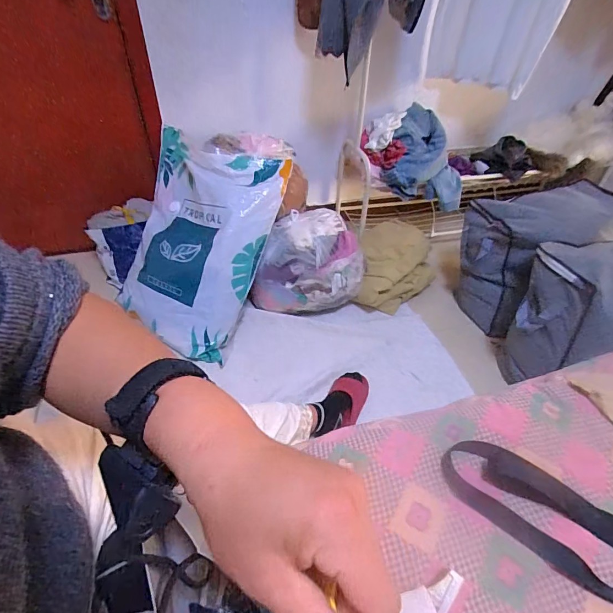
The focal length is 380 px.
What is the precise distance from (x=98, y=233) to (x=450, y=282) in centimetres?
151.2

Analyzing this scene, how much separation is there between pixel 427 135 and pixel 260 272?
845 mm

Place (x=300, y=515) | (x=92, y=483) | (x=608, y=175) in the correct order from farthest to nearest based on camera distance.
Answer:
(x=608, y=175)
(x=92, y=483)
(x=300, y=515)

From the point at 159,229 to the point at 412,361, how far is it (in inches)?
37.50

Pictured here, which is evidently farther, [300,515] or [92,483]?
[92,483]

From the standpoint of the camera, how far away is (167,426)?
0.710 ft

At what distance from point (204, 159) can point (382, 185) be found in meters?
0.65

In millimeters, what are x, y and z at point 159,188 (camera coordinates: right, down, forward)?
(-496, -399, 1285)

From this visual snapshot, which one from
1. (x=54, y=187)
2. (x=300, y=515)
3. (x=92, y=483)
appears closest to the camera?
(x=300, y=515)

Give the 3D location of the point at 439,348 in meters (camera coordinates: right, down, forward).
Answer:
(0.449, 0.140, 1.297)

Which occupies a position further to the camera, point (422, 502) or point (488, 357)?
point (488, 357)

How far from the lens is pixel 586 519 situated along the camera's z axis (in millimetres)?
454

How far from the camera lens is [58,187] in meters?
1.52

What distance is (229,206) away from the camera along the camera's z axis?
1.10m

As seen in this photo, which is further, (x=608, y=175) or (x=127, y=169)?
(x=608, y=175)

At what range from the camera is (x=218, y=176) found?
1.13 meters

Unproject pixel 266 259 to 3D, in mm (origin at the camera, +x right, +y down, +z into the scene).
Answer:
(-127, -148, 1196)

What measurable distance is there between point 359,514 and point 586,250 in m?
1.16

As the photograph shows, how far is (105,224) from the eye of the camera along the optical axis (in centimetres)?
133.5

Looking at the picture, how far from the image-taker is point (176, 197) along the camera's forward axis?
1.26 m

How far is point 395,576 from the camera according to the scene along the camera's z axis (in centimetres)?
40.7

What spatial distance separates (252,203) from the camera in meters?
1.10

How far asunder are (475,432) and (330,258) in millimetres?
802
